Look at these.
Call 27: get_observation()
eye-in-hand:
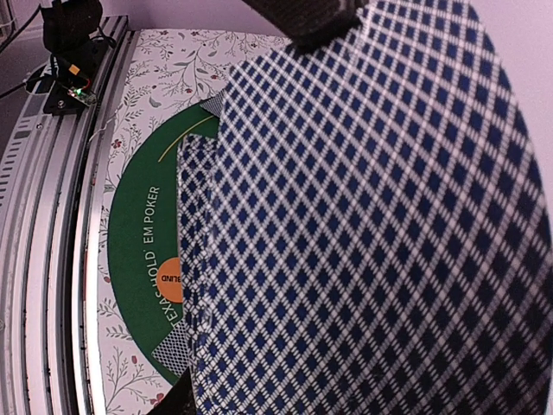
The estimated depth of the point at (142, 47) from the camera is forty-five centimetres.
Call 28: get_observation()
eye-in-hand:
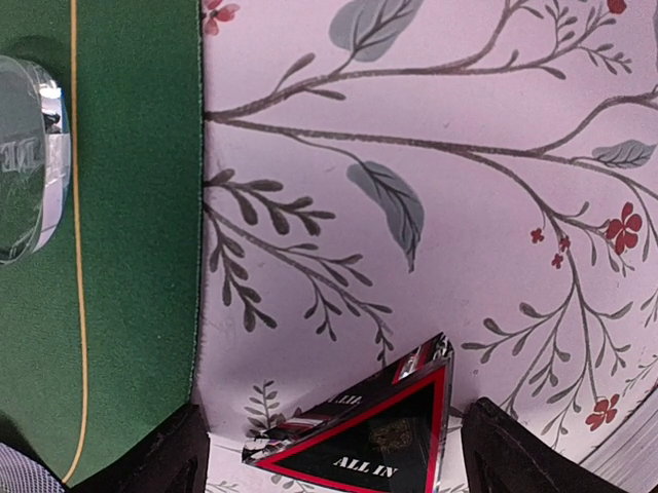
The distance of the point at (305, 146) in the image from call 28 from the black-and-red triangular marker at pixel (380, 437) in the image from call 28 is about eight centimetres.
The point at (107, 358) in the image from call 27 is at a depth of twenty-three centimetres.
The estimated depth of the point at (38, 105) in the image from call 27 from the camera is thirty-three centimetres.
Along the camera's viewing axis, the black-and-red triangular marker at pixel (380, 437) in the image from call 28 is nine centimetres out.
